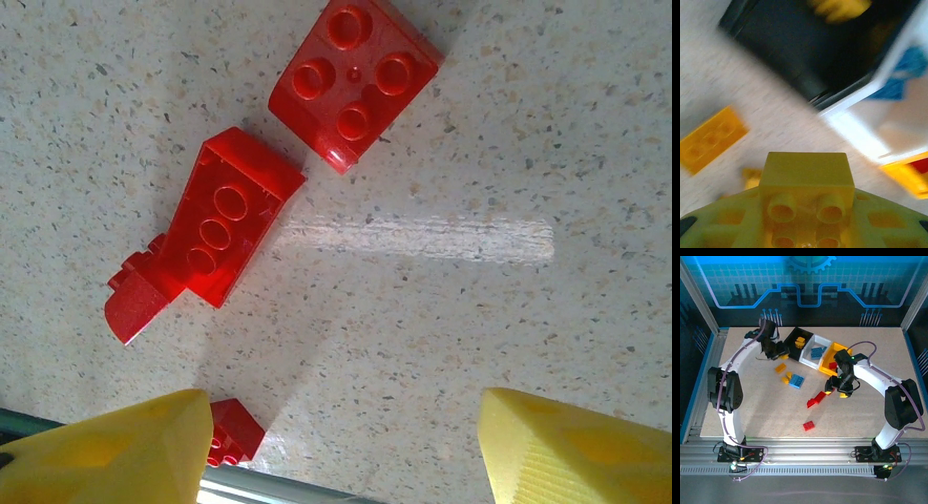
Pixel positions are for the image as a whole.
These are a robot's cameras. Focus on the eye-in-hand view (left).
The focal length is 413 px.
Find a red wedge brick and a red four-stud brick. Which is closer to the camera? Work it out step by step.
Red wedge brick: pixel (215, 231), depth ≈ 14.8 cm
Red four-stud brick: pixel (355, 82), depth ≈ 10.7 cm
Depths: 10.7 < 14.8
Closer to the camera: red four-stud brick
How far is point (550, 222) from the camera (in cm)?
13.2
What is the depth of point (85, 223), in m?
0.20
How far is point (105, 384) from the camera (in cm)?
28.2
